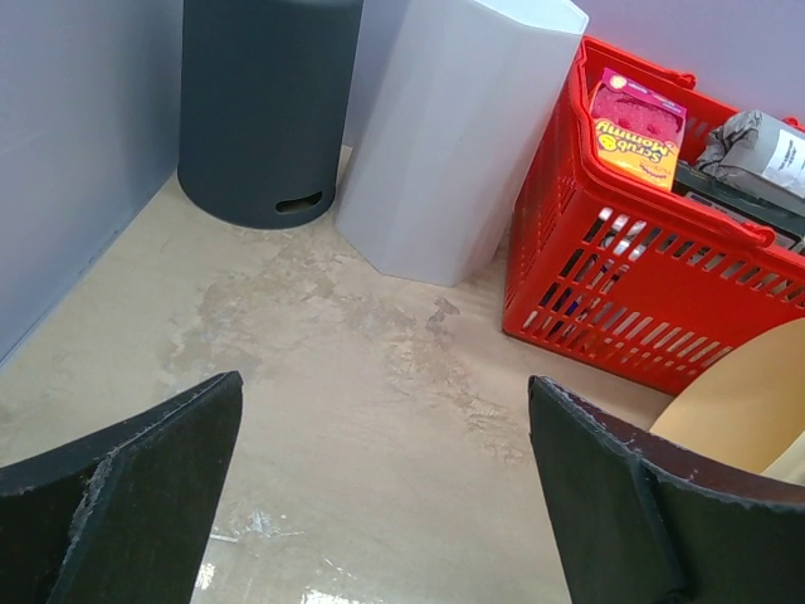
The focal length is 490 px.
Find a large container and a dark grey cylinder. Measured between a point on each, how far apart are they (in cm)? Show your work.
Large container: pixel (476, 72), depth ≈ 41.5 cm
Dark grey cylinder: pixel (267, 63), depth ≈ 43.1 cm
Difference across the image ≈ 18.3 cm
Depth difference = 43.1 − 41.5 = 1.6 cm
Distance = √(difference across the image² + depth difference²) = √(18.3² + 1.6²) = 18.4 cm
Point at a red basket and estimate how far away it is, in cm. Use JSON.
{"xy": [635, 282], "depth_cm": 45.4}
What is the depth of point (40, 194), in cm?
40.9
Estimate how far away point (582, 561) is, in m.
0.103
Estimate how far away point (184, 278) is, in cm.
48.7
